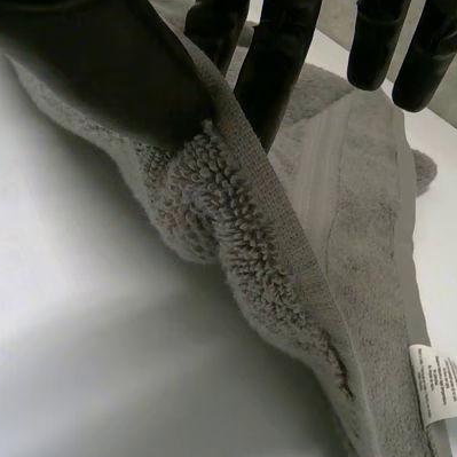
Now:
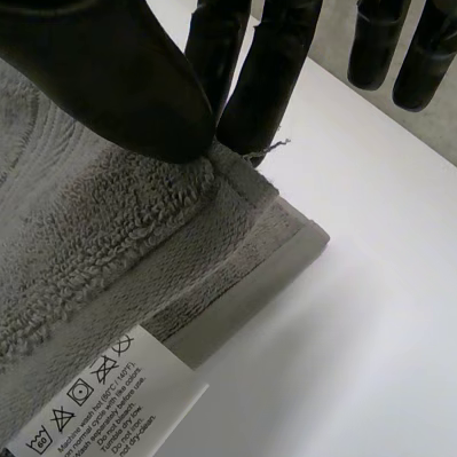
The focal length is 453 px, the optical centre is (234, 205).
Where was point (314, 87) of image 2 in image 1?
[445, 144]
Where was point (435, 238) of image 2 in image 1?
out of view
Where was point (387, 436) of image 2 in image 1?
out of view
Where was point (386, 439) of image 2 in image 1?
out of view
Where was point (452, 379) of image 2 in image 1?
out of view
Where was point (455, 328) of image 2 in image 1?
out of view
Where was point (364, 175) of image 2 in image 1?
out of view
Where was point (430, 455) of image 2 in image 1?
out of view
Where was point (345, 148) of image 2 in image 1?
out of view
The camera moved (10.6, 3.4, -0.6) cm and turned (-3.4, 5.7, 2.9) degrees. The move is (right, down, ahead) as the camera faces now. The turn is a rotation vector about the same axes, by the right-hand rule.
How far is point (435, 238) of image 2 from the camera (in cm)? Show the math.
Match in image 1: out of view, so can't triangulate
Depth by eye ~ 48.1 cm
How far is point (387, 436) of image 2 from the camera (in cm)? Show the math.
Match in image 1: out of view, so can't triangulate
Depth by eye ~ 32.4 cm
